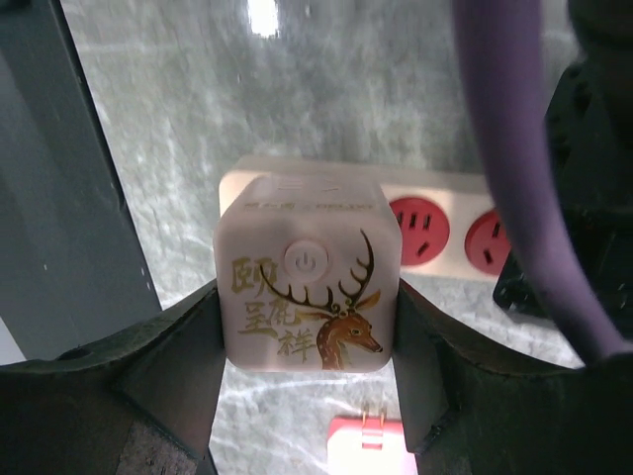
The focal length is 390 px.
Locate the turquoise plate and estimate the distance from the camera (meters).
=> I can't answer that: there isn't a turquoise plate in the photo.
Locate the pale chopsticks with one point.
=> I can't see the pale chopsticks here.
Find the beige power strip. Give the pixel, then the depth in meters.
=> (435, 198), 0.18 metres
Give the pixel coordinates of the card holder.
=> I can't tell, because I don't see any card holder.
